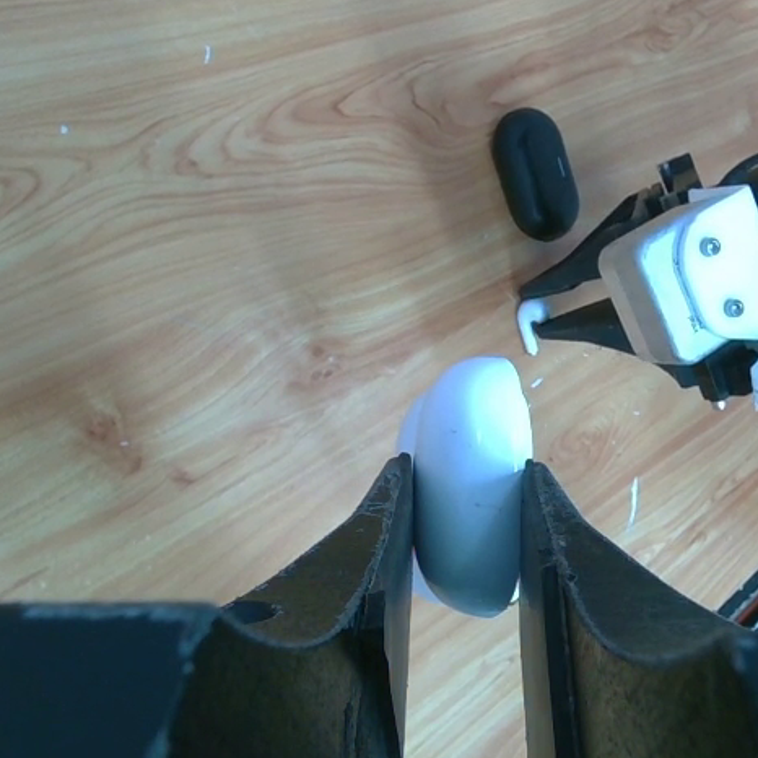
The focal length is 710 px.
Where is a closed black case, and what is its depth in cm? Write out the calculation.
Position in the image: (534, 173)
Edge pixels: (516, 109), (554, 240)
Span in pixels = √((554 - 516)² + (240 - 109)²) = 136 px
True span ≈ 6.8 cm
Distance from the camera = focal length · true span / span in pixels = 710 · 6.8 / 136 = 35.5 cm
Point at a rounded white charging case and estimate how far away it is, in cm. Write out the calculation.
Position in the image: (479, 436)
Edge pixels: (465, 360), (465, 612)
Span in pixels = 612 - 360 = 252 px
True span ≈ 4.9 cm
Distance from the camera = focal length · true span / span in pixels = 710 · 4.9 / 252 = 13.8 cm
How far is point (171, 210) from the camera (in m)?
0.281
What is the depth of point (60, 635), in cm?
3.3
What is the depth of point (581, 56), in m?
0.392
